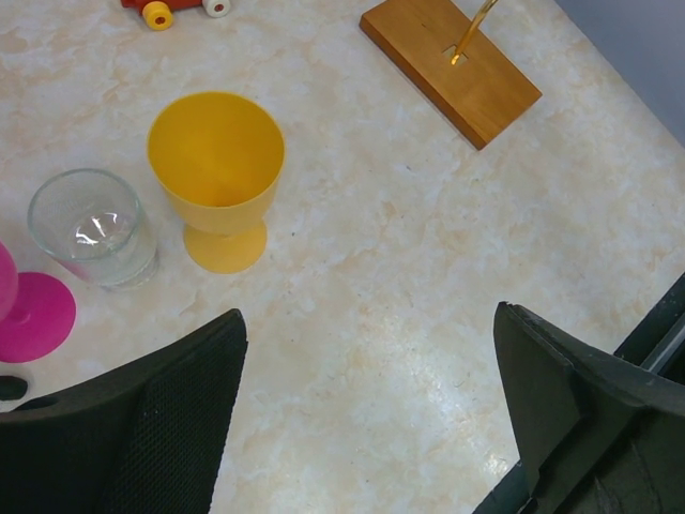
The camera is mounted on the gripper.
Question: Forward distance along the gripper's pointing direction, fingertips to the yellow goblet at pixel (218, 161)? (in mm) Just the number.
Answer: 207

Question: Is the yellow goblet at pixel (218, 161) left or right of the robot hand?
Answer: left

